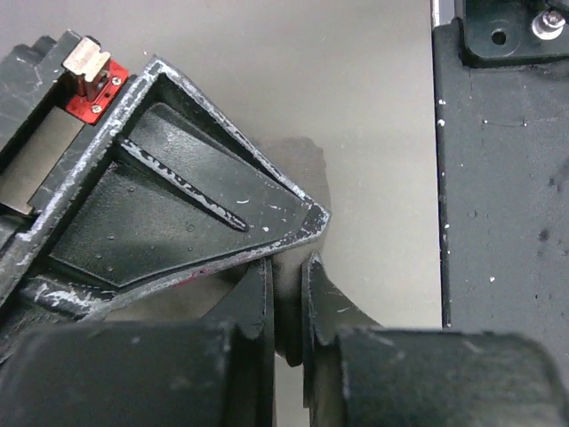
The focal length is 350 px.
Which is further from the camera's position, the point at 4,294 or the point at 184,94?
the point at 184,94

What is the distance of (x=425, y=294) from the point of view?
16.2 cm

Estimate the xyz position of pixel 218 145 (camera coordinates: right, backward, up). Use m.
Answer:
(-0.023, -0.111, 0.022)

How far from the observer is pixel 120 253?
0.313 feet

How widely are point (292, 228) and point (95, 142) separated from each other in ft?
0.216

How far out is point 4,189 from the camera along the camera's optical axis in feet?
0.282

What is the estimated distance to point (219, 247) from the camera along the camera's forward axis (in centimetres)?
11.1

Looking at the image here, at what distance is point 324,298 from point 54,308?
2.62 inches

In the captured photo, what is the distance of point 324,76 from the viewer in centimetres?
17.7

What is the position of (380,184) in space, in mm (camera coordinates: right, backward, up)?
(45, -169, 14)

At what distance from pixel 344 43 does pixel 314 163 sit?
65mm

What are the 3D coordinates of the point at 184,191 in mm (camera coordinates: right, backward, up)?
(-30, -101, 7)

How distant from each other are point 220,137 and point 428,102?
113 millimetres

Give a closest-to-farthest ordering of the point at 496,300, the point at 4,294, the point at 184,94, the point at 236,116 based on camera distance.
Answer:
1. the point at 4,294
2. the point at 184,94
3. the point at 496,300
4. the point at 236,116

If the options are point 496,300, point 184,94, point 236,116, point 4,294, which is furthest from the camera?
point 236,116

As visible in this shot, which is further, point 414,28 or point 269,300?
point 414,28

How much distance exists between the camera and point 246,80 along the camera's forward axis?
18.1 centimetres

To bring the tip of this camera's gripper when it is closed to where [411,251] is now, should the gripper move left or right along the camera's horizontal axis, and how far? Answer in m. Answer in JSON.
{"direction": "right", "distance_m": 0.057}

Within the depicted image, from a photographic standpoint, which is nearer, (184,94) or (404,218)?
(184,94)

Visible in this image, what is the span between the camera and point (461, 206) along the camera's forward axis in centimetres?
16.3

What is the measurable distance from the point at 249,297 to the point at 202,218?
31mm

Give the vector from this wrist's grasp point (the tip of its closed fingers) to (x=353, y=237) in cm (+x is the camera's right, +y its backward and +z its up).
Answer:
(3.0, -1.9, 0.8)

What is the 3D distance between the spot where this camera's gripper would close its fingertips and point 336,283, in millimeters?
32

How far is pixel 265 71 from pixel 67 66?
11.2cm

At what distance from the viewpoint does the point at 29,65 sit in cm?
8.0

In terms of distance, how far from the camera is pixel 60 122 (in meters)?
0.093

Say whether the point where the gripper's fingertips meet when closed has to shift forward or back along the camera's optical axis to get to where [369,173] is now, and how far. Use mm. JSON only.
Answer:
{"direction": "forward", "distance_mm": 21}
